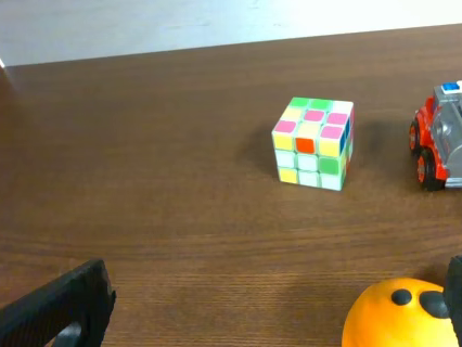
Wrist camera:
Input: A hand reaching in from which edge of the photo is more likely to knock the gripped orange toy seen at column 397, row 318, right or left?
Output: right
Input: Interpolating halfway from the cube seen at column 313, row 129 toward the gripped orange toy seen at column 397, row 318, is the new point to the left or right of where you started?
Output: right
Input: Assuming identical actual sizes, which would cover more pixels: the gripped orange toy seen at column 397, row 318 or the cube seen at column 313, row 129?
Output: the gripped orange toy
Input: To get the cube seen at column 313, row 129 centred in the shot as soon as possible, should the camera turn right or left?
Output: right
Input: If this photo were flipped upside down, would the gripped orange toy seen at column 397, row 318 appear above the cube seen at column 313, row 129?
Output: yes
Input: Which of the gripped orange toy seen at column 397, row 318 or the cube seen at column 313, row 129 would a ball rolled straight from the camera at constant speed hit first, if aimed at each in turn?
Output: the gripped orange toy
